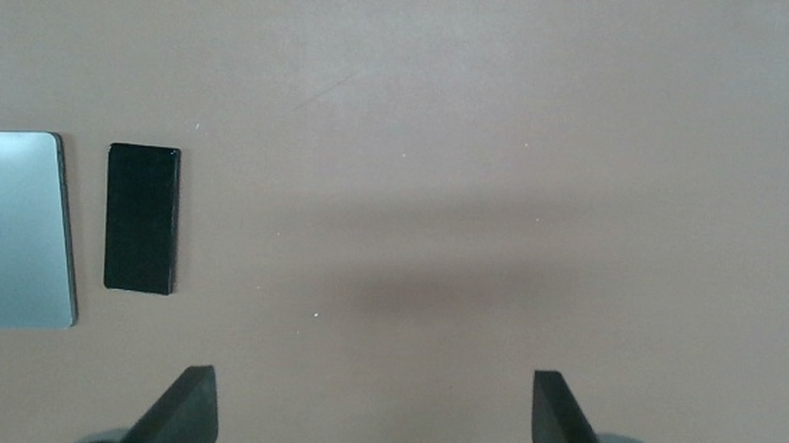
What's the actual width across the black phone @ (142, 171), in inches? Something like 3 in.
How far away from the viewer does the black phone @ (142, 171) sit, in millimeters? It's about 552 mm away.
